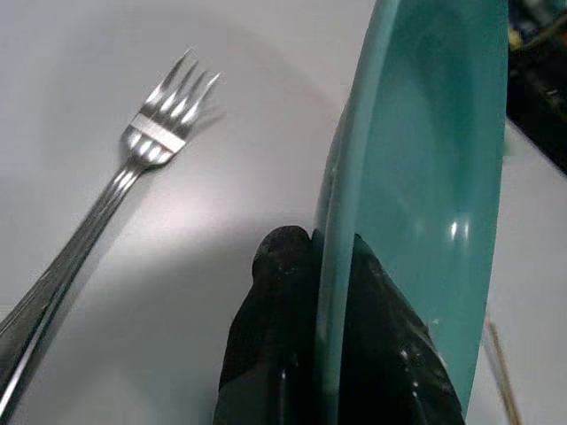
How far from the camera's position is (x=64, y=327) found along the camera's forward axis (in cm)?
12.4

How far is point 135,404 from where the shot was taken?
128 mm

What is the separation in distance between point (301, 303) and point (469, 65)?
0.520ft

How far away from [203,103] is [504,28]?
0.507 feet

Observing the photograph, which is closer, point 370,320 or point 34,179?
point 370,320

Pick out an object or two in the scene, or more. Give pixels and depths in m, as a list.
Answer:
- fork [97, 211]: 0.149 m

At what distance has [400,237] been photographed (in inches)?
6.56

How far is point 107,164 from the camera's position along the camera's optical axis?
160mm

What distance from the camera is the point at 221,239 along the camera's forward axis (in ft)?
0.60

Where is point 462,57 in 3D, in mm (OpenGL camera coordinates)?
(81, 71, -161)

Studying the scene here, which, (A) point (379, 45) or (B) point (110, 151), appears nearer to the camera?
(A) point (379, 45)

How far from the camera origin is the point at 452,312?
0.672 ft

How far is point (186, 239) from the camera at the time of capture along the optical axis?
170 mm

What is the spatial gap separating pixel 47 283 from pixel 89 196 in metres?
0.04

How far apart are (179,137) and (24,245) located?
89 millimetres

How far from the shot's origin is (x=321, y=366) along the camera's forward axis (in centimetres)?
6.0

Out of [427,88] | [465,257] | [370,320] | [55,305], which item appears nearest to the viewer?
[370,320]

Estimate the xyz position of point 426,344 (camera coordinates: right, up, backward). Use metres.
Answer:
(0.024, -0.022, -0.061)
